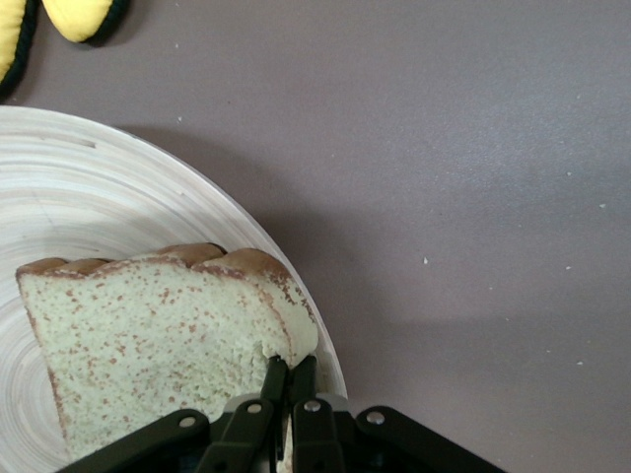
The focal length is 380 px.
> Report the depth difference of the surface at (469, 372) with respect to the surface at (206, 403). I need it in metres.
approx. 0.031 m
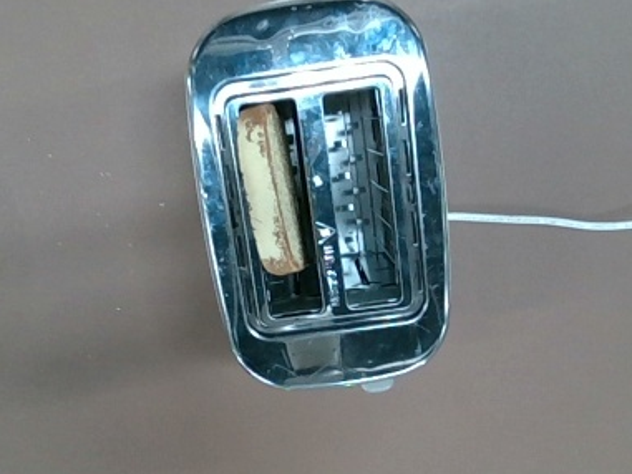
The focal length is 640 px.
> Report the depth difference of the surface at (599, 322) with respect to the surface at (410, 347). I need it in metres.
approx. 0.187 m
